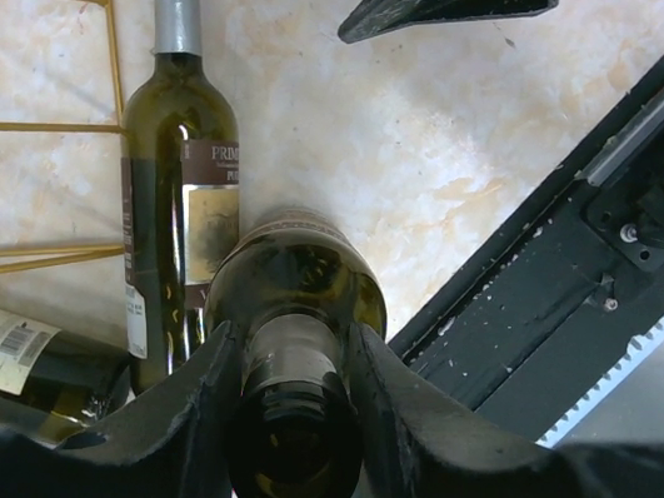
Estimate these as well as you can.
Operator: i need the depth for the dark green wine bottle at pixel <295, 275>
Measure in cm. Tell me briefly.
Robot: 19.7cm or so.
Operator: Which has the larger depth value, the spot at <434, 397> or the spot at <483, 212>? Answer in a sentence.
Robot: The spot at <483, 212> is the more distant one.
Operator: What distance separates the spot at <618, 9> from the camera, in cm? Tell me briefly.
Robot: Approximately 38.6cm.
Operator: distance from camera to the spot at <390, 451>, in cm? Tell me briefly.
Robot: 8.9cm.
